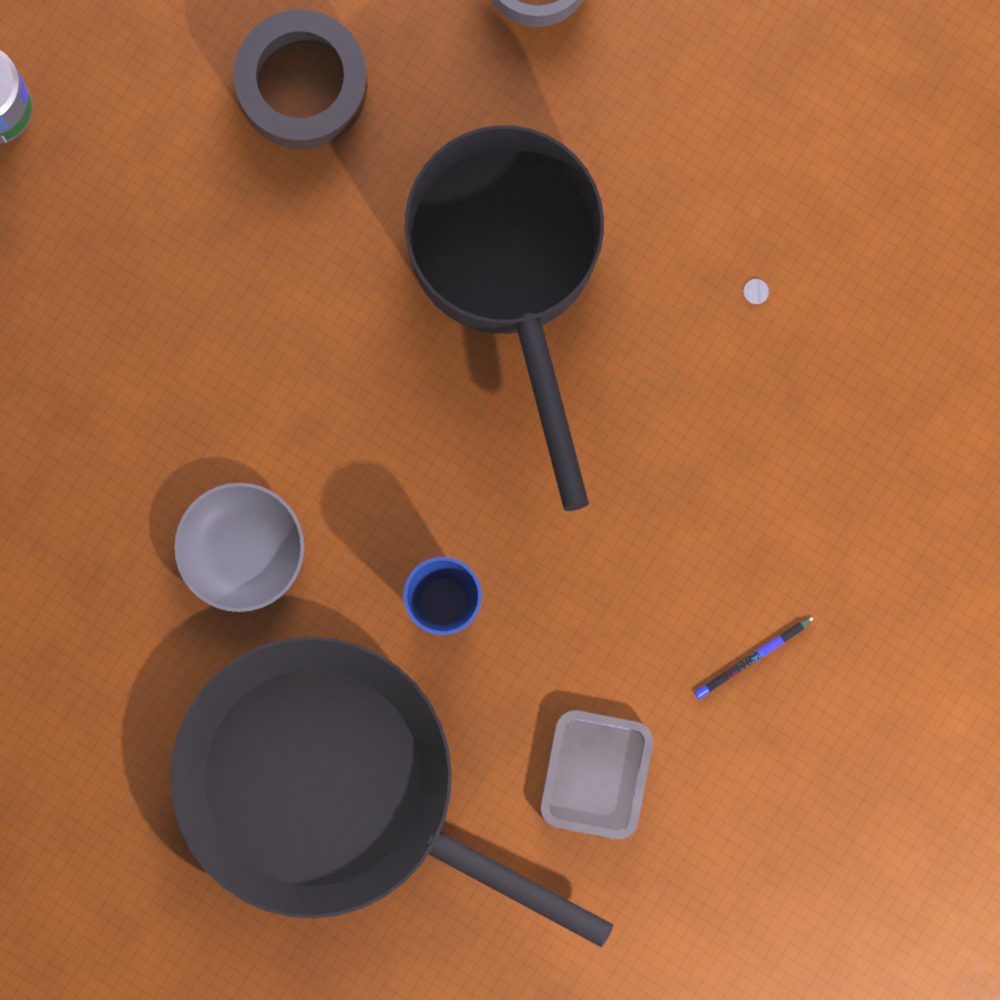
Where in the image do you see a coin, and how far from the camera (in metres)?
[756, 291], 3.491 metres

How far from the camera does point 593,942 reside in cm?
338.0

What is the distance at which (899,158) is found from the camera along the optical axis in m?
3.505

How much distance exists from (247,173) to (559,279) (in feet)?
0.946

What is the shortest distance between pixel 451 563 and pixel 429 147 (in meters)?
0.379

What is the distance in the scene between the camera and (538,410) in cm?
338.2

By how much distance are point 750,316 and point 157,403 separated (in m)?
0.522

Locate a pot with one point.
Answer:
(510, 253)

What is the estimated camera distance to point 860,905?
3451 millimetres

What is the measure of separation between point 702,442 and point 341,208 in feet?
1.233

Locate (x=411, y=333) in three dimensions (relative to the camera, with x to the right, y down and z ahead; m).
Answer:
(-0.077, -0.145, 3.487)

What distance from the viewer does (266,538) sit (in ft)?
11.374

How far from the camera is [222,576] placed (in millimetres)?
3464

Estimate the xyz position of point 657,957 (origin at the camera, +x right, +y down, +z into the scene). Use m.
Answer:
(0.136, 0.394, 3.445)

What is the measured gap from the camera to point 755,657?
3460mm

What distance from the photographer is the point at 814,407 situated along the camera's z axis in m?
3.486
